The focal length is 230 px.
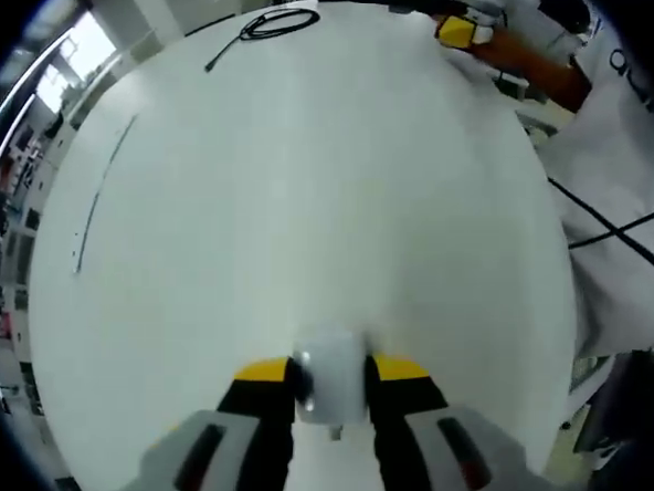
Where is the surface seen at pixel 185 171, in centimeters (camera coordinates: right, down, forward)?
(-14.2, -7.4, 19.3)

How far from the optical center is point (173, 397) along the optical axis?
0.435ft

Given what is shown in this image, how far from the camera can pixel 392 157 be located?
0.169 metres

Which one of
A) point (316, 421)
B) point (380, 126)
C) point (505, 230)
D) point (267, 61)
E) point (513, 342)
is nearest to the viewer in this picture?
point (316, 421)

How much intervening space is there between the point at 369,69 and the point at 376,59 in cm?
3.1

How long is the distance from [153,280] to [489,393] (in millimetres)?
287

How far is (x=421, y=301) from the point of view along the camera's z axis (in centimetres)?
13.7

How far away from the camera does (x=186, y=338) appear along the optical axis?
14.7 cm

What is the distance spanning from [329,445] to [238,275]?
13.7cm

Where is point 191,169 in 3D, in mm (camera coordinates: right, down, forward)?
(-133, -75, 192)

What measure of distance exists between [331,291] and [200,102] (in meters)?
0.287

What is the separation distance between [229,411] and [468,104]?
12.01 inches

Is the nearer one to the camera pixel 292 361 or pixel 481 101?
pixel 292 361

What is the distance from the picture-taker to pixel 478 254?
0.457 ft

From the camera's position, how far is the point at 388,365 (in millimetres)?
91

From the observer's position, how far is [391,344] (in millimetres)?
132

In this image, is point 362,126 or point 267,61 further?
point 267,61

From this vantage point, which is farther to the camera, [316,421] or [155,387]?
[155,387]

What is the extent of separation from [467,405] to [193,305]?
214 mm

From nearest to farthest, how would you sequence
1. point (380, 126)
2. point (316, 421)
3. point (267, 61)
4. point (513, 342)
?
point (316, 421) → point (513, 342) → point (380, 126) → point (267, 61)

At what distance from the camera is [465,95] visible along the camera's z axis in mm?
186

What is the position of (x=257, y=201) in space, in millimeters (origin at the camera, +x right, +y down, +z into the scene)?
(-53, -34, 171)

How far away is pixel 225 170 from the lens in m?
0.185
